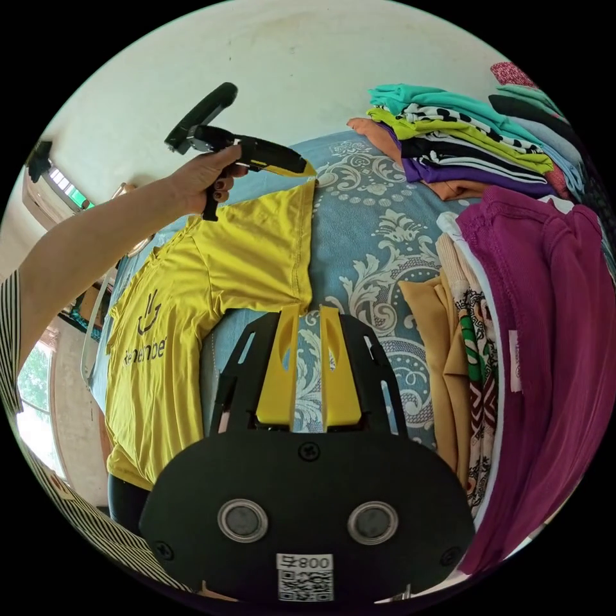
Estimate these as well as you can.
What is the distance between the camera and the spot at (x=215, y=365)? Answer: About 22.3 cm
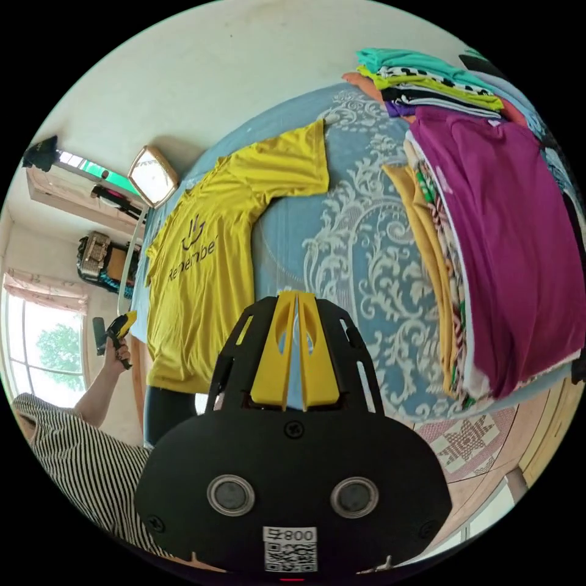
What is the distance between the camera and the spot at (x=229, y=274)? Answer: About 32.6 cm
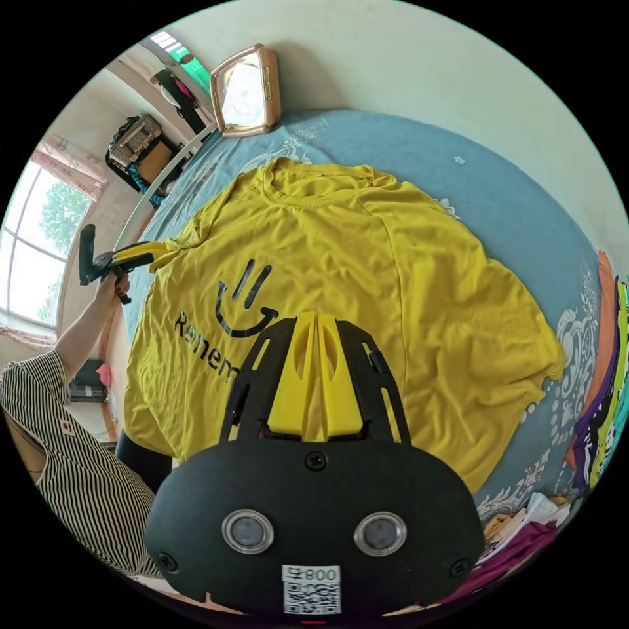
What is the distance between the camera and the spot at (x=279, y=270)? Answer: About 26.5 cm
